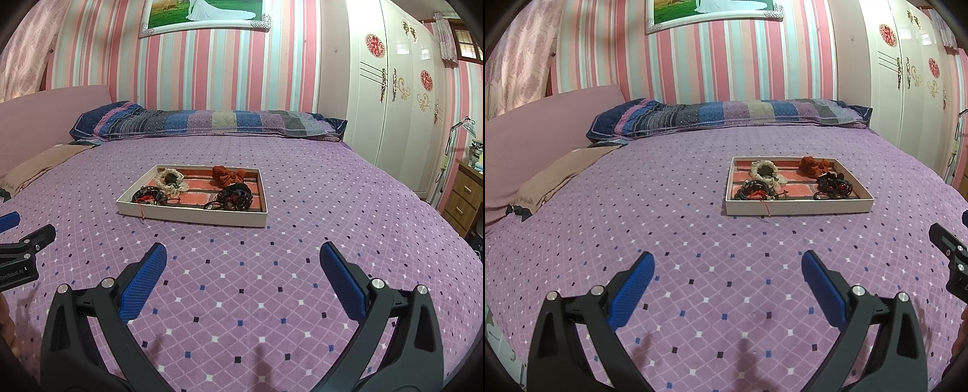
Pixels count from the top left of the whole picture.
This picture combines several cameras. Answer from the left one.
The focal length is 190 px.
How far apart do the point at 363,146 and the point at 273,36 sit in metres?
1.338

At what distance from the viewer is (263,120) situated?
1200mm

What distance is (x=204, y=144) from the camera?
0.983 m

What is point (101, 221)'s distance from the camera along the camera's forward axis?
32.8 centimetres

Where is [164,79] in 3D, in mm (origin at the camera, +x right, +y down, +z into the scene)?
(-777, -1149, 1525)

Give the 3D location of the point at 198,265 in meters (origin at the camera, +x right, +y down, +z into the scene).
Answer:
(-0.066, 0.112, 0.266)

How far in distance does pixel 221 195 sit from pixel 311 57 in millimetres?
1849

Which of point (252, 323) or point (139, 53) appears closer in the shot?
point (252, 323)

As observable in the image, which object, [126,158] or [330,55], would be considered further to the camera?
[330,55]

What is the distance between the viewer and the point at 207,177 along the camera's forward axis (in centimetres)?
56.5

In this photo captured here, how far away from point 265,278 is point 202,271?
3.61 inches

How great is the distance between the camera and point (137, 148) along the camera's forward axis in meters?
0.896

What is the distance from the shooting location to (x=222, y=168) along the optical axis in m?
0.508

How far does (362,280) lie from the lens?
0.063 meters

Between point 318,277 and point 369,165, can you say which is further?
point 369,165

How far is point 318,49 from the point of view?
1369 millimetres

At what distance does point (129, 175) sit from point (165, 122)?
2.414 ft

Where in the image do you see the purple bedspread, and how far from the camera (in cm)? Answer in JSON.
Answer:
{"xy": [302, 241], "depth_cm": 31.9}
